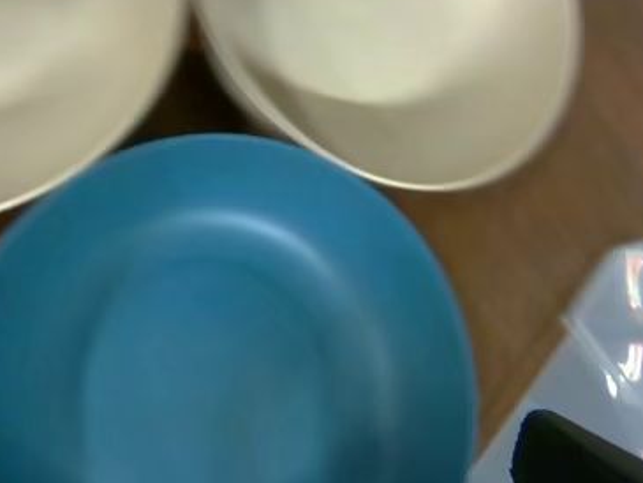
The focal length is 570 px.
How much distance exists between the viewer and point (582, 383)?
1.102 feet

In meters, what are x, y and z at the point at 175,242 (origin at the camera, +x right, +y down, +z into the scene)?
(-0.063, 0.000, 0.238)

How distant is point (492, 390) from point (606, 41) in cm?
24.2

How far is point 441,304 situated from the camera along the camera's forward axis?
0.249 m

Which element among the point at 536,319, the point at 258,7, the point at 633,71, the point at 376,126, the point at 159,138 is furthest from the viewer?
the point at 633,71

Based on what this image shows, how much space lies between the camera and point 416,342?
0.257m

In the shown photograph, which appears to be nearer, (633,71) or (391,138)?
(391,138)

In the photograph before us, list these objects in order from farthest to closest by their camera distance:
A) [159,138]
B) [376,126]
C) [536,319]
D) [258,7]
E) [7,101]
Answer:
1. [536,319]
2. [376,126]
3. [258,7]
4. [159,138]
5. [7,101]

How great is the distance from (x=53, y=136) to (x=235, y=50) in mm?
101

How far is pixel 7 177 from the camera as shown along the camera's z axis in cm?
19.2

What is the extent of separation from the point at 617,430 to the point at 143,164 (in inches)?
11.84

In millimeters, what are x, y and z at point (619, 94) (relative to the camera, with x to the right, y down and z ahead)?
(189, -94, 391)

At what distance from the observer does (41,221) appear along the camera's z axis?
0.603 feet

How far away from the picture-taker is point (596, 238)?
0.361 m

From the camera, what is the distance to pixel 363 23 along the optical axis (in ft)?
1.005

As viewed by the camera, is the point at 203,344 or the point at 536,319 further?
the point at 536,319

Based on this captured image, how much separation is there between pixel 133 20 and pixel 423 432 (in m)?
0.210

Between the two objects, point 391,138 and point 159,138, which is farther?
point 391,138

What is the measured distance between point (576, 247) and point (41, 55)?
0.304 meters

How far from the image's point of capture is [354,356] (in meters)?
0.267

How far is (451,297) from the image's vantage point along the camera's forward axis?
0.248 m

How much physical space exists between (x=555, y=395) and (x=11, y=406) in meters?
0.273

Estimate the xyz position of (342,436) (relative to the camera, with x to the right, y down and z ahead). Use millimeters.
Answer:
(9, 88, 260)
